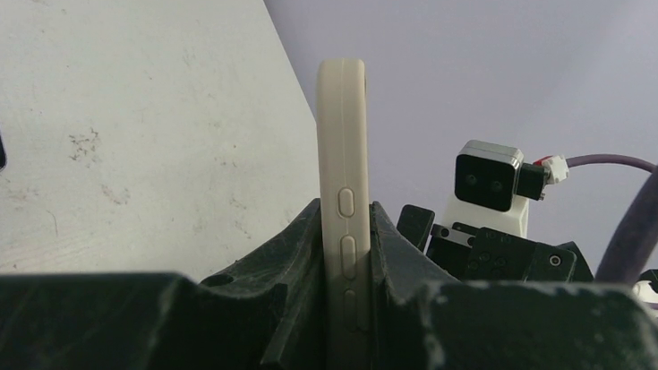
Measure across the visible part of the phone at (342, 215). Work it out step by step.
Physical size ~ 1.2 cm
Opposite edges: (321, 216), (369, 215)
Apparent size = sqrt((369 - 321)**2 + (216 - 215)**2) = 48 px
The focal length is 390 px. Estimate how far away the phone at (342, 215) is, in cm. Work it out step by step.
Depth = focal length * physical size / apparent size = 390 * 1.2 / 48 = 9.8 cm
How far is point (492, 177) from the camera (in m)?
0.263
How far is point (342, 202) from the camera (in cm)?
9.7
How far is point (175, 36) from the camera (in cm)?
48.9
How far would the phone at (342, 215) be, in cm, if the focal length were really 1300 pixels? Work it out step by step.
Depth = focal length * physical size / apparent size = 1300 * 1.2 / 48 = 32.5 cm
